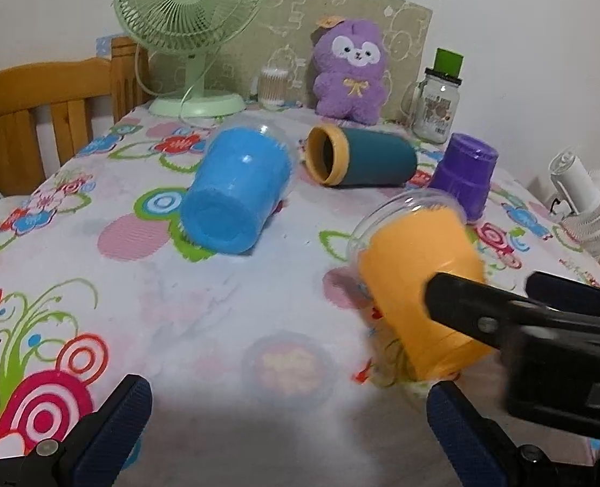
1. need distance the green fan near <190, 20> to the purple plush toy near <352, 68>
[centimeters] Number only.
29.2
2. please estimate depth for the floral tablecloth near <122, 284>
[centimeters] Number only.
18.0
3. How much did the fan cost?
Can't tell from the photo.
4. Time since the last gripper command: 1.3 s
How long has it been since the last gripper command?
It has been 1.3 s since the last gripper command.
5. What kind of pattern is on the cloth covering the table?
It has colourful flowers, circles and curling swirls on a white background.
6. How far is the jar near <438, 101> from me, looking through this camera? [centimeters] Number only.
53.4
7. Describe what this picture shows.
A black gripper reaches over a table where several colourful cups lie or stand, with a fan, a plush toy and some small containers towards the back.
